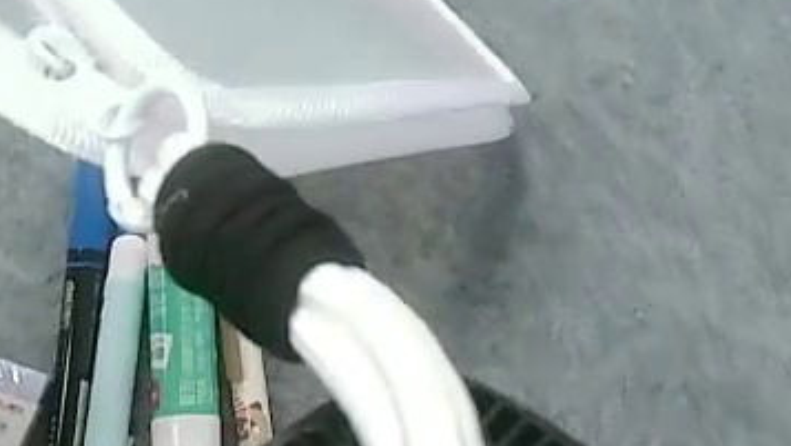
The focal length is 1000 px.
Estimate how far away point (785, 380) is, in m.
0.36
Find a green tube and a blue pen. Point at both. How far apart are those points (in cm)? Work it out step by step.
Green tube: at (182, 369), depth ~ 29.3 cm
Blue pen: at (72, 382), depth ~ 29.1 cm
Gap in the image plane ~ 3.1 cm
Depth gap = 29.3 - 29.1 = 0.2 cm
Straight-line distance = sqrt(gap in the image plane**2 + depth gap**2) = sqrt(3.1**2 + 0.2**2) = 3.1 cm
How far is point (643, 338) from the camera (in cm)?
34.9
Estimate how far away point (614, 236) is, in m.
0.36
